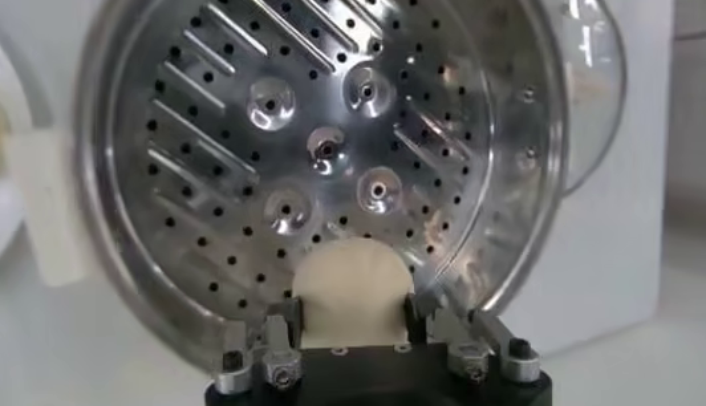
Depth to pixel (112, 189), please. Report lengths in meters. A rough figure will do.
0.23
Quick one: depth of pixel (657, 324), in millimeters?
648
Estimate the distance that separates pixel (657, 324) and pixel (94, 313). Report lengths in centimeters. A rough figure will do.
73
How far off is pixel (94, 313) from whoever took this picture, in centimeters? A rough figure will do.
39
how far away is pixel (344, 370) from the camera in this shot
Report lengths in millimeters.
150
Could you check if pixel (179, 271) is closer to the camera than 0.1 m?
no
